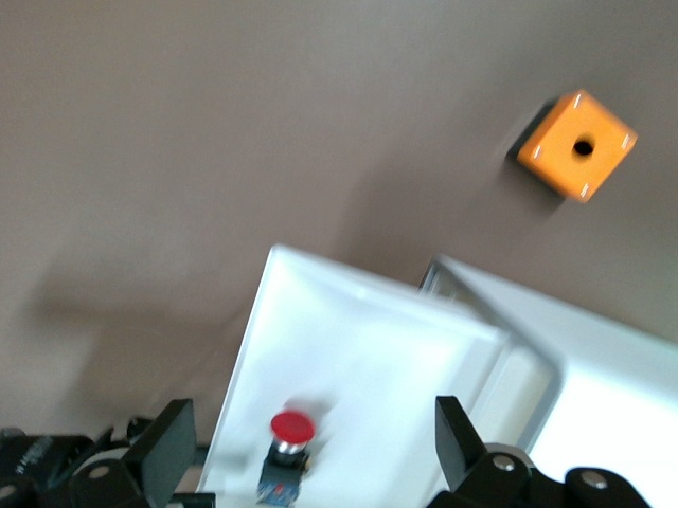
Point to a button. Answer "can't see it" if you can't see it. x=288, y=437
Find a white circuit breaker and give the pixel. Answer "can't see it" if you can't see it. can't see it
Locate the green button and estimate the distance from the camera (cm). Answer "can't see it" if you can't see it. can't see it
